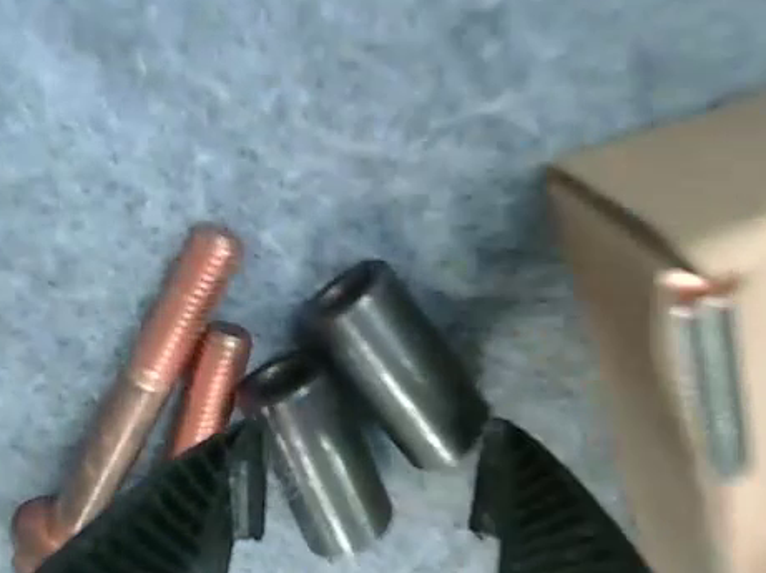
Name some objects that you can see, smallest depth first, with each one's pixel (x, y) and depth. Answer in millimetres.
dark metal cylinder: [366, 319]; 119 mm
dark metal cylinder: [326, 469]; 127 mm
copper bolt: [225, 349]; 131 mm

